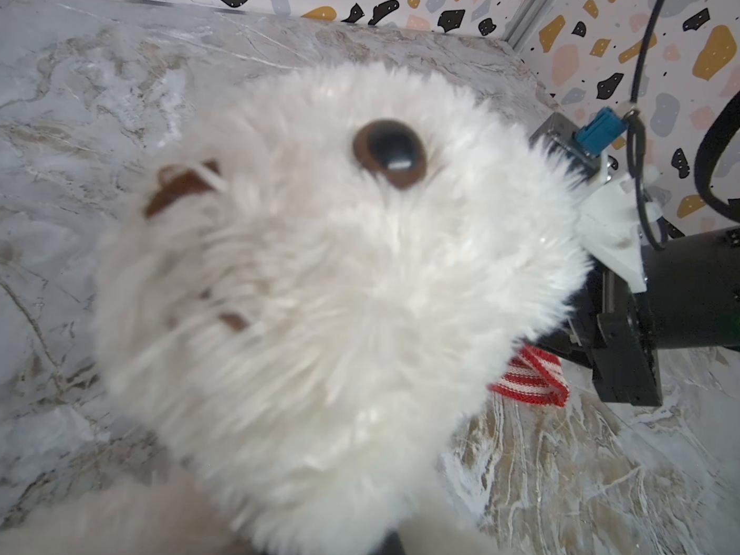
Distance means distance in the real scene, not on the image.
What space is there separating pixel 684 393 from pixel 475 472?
29.5cm

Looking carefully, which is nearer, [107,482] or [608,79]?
[107,482]

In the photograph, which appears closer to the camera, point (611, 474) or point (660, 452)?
point (611, 474)

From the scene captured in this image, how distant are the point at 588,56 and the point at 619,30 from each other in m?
0.049

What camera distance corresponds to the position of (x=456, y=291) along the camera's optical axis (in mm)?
65

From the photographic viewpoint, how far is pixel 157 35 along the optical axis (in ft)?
1.168

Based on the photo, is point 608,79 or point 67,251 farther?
point 608,79

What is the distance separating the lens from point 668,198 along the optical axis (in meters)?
0.643

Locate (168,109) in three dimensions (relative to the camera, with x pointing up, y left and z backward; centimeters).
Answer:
(14.9, 19.3, -31.6)

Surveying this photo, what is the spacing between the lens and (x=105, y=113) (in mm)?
286

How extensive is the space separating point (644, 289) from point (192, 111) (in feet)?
1.231

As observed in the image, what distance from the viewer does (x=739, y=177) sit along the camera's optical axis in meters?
0.582

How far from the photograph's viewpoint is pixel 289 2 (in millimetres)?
494

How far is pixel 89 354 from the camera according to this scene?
203 mm

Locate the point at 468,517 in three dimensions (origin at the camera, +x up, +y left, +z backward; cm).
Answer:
(-15.9, -6.7, -25.9)

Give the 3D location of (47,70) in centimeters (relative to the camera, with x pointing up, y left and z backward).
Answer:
(17.2, 28.7, -28.2)

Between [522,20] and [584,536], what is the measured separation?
0.787 metres

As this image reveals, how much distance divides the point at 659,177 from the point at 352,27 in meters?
0.550

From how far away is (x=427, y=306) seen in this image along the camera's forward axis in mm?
61

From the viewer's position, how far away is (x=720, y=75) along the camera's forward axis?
57.6 cm

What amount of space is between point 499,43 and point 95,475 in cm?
83.7

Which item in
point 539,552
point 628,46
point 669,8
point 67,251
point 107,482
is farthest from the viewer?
point 628,46

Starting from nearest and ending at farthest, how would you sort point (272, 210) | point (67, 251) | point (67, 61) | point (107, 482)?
1. point (272, 210)
2. point (107, 482)
3. point (67, 251)
4. point (67, 61)
